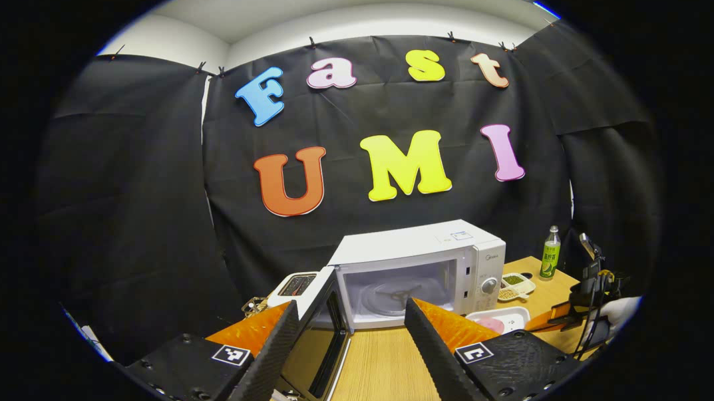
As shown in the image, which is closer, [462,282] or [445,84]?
[462,282]

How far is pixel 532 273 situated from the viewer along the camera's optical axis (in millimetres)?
508

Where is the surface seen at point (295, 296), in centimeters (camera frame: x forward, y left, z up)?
(42.7, 14.1, -24.7)

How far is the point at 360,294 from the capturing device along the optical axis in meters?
0.574

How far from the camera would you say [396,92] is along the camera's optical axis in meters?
0.804

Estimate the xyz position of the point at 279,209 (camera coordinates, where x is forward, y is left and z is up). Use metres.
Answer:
(0.804, 0.309, -0.040)

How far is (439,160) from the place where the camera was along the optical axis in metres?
0.790

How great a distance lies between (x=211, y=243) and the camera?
2.426ft

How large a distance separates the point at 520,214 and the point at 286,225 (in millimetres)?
992

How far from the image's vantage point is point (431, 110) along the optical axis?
79.8 cm

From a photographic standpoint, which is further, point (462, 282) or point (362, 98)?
point (362, 98)

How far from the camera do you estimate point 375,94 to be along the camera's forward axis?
2.649 feet

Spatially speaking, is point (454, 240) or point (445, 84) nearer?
point (454, 240)

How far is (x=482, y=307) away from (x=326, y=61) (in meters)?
1.206

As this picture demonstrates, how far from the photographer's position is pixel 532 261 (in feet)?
1.957

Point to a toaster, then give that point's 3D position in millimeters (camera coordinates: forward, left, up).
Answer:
[292,285], at (493, 168, -249)

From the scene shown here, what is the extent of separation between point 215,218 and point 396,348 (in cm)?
87.9

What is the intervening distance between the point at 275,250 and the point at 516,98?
1385 mm
